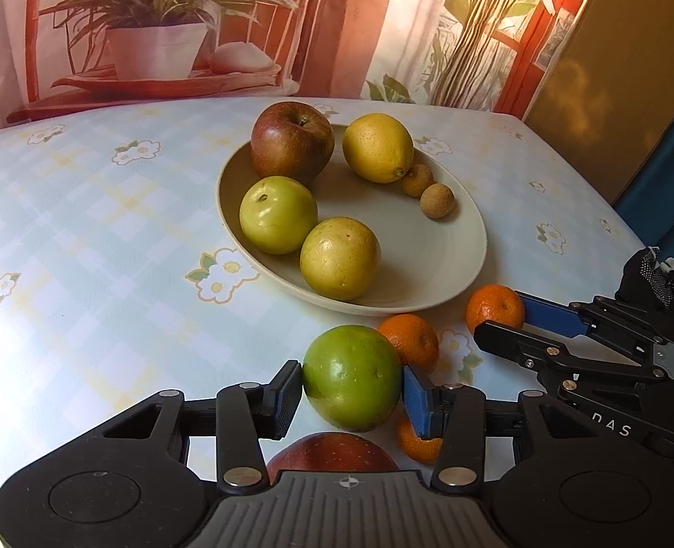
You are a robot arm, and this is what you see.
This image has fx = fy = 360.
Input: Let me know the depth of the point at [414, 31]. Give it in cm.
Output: 47.4 cm.
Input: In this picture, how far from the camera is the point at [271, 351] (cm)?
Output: 19.3 cm.
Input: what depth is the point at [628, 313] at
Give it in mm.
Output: 182 mm.
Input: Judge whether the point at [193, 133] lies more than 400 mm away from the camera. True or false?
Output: False.
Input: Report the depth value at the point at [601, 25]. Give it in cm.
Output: 44.6 cm.
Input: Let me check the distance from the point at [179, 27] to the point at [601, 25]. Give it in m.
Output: 0.746 m.
